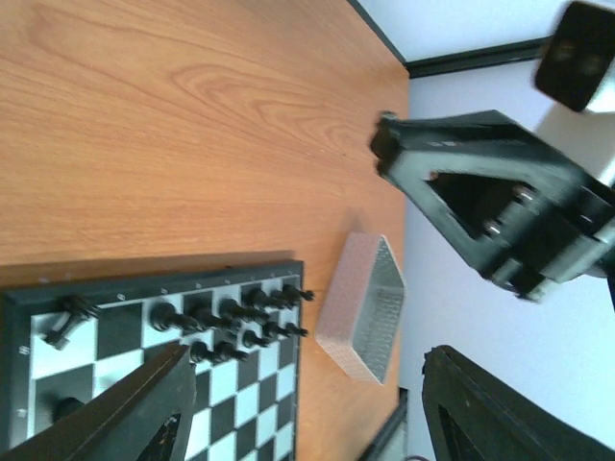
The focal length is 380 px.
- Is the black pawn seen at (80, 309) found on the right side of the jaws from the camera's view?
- nope
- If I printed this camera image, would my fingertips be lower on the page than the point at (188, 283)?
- Yep.
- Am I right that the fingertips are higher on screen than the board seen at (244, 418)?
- Yep.
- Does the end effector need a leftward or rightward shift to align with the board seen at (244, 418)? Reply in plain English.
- Left, that's it.
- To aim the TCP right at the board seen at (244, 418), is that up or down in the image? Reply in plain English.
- The gripper should go down.
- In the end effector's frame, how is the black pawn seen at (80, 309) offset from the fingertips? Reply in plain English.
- Go 12.1 cm to the left, 4.9 cm down and 8.9 cm forward.
